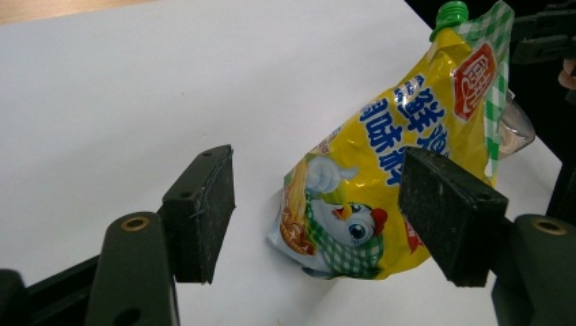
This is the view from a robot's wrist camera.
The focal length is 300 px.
Prompt: Does pixel (535, 35) fall at a range of less than 10 centimetres from the camera?
Response: No

Prompt: Does pixel (216, 78) fall at a range of less than 50 centimetres from the camera?
Response: Yes

Prompt: Does pixel (357, 61) fall at a range of less than 90 centimetres from the camera?
Response: Yes

Prompt: Does pixel (36, 38) fall at a range of less than 60 centimetres from the camera?
Response: Yes

Prompt: Does pixel (110, 16) fall at a range of less than 70 centimetres from the camera?
Response: Yes

Prompt: Does pixel (162, 189) fall at a range of less than 40 centimetres from the camera?
Response: Yes

